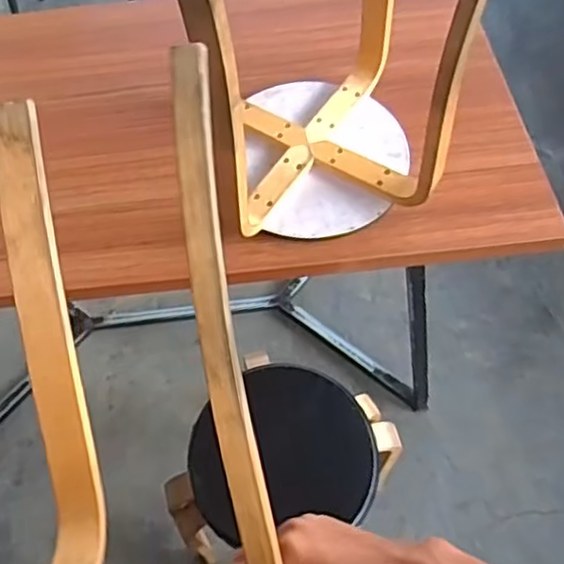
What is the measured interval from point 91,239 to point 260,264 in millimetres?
246

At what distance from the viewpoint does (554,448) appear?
1.520 meters

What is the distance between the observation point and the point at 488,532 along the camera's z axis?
1.451 meters

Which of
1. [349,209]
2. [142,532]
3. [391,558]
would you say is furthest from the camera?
[142,532]

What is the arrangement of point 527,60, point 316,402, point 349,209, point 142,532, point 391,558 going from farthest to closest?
point 527,60
point 142,532
point 316,402
point 349,209
point 391,558

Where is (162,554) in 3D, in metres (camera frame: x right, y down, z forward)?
(-0.231, 0.513, 1.329)

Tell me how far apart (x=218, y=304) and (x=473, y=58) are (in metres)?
0.832

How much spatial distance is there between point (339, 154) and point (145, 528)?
2.800ft

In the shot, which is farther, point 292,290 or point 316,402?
point 292,290

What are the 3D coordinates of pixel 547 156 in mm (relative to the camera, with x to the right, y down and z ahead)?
(703, -340, 1791)

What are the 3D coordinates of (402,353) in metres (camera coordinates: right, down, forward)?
(0.273, 0.157, 1.574)

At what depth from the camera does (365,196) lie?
3.002ft

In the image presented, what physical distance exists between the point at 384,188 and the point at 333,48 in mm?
323

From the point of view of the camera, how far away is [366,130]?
971 millimetres

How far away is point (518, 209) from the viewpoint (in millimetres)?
894

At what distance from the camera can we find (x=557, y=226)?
915 millimetres

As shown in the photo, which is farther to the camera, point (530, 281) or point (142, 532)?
point (530, 281)

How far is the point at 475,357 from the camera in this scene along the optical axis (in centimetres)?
158.8

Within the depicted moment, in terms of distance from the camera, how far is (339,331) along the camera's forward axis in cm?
162.4

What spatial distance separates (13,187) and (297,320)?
111.5 centimetres

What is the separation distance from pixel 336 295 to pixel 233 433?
125.3 centimetres

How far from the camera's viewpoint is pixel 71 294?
36.95 inches

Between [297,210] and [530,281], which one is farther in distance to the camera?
[530,281]
